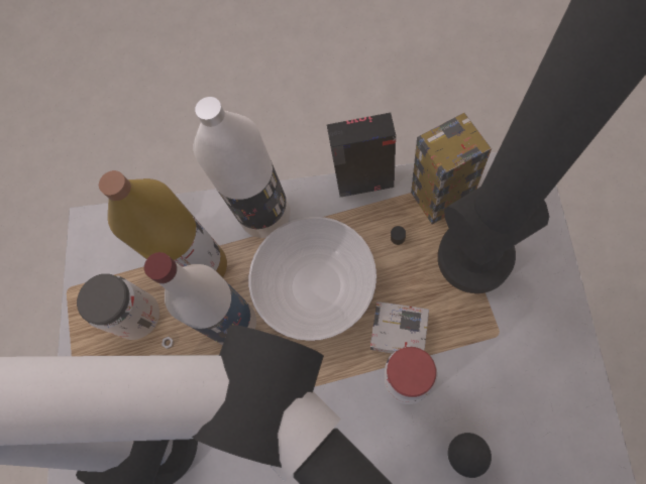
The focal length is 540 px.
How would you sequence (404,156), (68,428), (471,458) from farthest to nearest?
1. (404,156)
2. (471,458)
3. (68,428)

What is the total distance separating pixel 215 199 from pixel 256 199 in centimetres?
19.2

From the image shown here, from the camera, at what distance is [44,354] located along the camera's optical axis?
1834 millimetres

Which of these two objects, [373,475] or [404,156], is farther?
[404,156]

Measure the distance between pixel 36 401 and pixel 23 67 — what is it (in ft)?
7.475

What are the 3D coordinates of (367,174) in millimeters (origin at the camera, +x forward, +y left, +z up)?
(841, -70, 104)

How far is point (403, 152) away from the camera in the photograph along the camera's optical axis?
1949 mm

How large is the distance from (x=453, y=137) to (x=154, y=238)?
406 millimetres

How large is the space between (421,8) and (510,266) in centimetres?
167.5

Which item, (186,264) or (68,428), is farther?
(186,264)

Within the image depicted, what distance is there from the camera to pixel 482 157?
2.361 feet

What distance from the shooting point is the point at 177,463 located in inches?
29.65

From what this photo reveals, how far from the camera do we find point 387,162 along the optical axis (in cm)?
81.3

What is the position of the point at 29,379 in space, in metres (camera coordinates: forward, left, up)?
(0.442, 0.240, -0.113)

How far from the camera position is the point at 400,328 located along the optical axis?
78.9cm

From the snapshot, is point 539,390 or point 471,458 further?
point 539,390

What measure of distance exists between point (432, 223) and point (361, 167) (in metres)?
0.150

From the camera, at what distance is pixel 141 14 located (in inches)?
90.67

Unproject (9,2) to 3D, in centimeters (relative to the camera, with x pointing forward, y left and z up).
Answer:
(241.0, 139.8, 107.0)

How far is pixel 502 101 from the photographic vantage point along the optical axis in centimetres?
197.7

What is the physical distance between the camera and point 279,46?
7.113ft

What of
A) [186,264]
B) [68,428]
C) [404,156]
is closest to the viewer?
[68,428]

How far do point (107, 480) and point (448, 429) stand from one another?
452 millimetres
